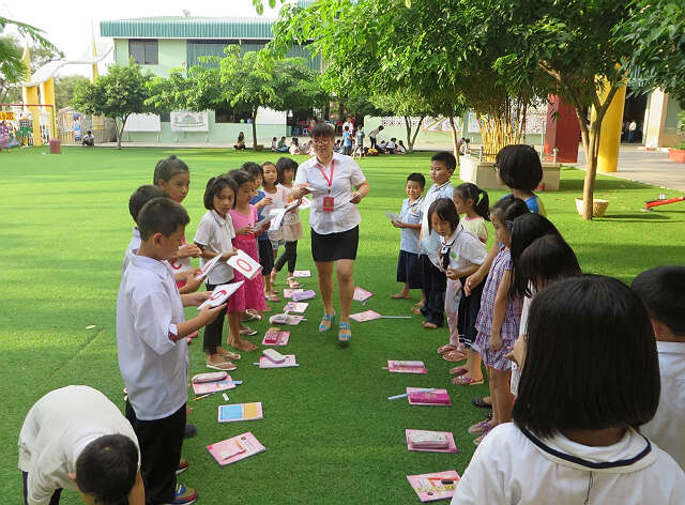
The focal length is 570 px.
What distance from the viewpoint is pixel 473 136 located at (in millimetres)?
36969

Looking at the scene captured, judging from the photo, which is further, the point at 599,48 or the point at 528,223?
the point at 599,48

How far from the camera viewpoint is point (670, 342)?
1.92 metres

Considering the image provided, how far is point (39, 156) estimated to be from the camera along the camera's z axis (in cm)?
2623

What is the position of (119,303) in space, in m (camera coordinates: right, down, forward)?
(-1.08, 0.25, 2.75)

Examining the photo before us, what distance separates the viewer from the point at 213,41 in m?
40.5

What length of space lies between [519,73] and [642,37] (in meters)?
3.08

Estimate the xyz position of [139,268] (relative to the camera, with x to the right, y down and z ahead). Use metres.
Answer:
(-0.94, 0.07, 2.63)

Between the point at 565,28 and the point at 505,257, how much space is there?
17.7ft

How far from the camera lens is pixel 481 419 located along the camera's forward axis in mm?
3721

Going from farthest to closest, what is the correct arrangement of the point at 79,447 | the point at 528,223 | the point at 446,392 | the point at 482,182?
the point at 482,182
the point at 446,392
the point at 528,223
the point at 79,447

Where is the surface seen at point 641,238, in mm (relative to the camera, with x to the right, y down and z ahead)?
(4800, -232, 9148)

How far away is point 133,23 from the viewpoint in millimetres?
40000

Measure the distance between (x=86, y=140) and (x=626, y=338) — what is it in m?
38.2

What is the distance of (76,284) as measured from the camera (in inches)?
262

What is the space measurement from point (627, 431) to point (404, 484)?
6.36 ft

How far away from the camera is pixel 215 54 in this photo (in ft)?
133

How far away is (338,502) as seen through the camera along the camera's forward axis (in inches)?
114

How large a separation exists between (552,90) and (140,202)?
29.3ft

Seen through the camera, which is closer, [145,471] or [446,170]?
[145,471]

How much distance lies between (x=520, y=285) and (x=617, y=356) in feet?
5.30

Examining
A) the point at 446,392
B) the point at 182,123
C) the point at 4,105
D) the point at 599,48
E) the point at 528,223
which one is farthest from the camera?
the point at 182,123
